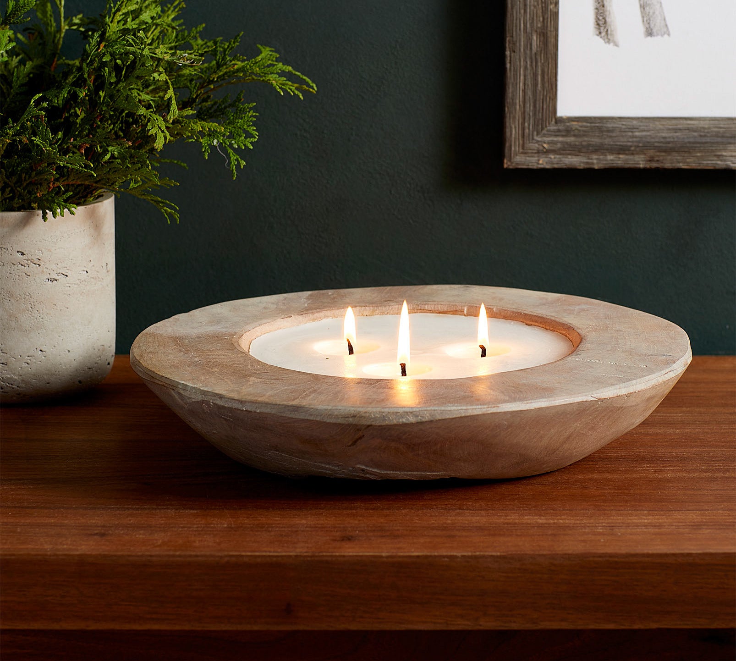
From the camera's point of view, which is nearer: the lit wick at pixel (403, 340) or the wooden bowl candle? The wooden bowl candle
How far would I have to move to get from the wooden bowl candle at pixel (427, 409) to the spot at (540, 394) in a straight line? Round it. 7cm
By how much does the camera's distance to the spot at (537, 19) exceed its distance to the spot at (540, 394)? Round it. 33cm
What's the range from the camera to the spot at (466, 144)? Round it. 103cm
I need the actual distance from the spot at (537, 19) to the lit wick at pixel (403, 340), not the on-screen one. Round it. 38cm
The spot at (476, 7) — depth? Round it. 100cm
